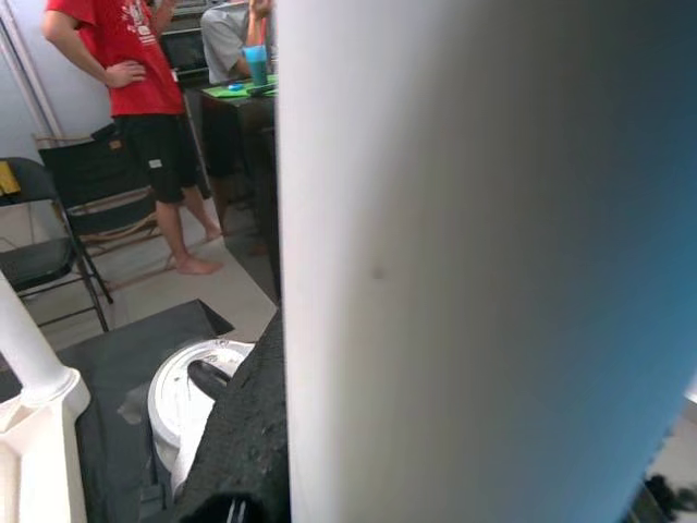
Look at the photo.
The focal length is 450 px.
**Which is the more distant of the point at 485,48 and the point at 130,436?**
the point at 130,436

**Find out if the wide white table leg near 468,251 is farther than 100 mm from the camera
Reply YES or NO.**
NO

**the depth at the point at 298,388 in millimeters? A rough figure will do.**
around 58 mm

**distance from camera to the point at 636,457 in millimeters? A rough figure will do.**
around 63 mm

